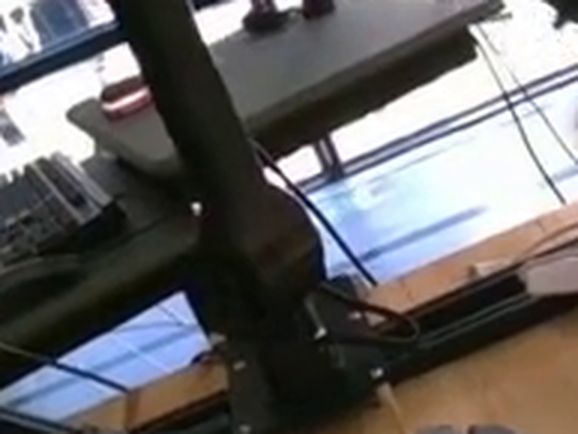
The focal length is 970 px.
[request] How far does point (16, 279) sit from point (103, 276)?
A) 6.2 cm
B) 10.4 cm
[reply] B)
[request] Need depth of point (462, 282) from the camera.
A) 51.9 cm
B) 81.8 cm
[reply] B)
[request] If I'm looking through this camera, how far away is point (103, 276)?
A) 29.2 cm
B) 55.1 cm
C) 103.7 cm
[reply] C)
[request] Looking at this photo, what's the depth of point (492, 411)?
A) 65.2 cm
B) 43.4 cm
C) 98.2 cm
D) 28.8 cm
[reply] A)
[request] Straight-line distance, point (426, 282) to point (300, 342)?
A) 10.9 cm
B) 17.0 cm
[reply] B)
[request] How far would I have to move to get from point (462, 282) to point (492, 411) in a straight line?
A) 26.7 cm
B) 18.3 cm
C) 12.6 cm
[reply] B)
